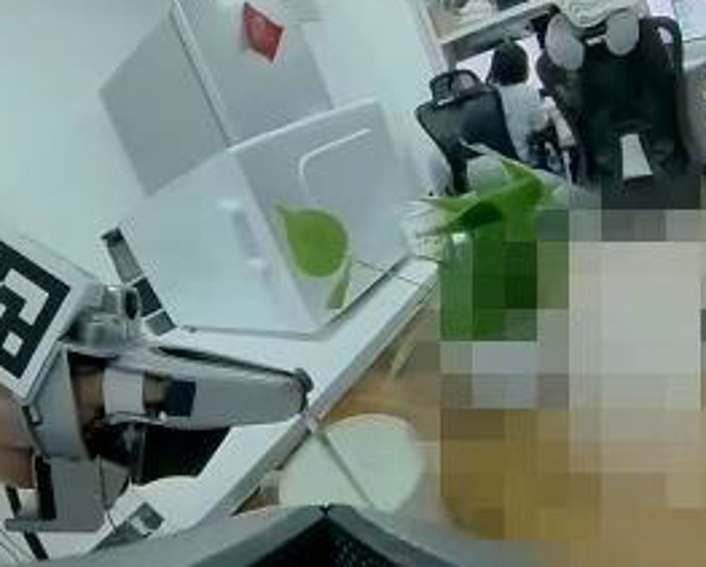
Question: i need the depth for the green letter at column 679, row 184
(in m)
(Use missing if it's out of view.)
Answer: missing

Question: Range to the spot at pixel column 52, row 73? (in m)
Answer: 1.10 m

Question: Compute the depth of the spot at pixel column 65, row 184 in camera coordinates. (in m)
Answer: 1.14 m

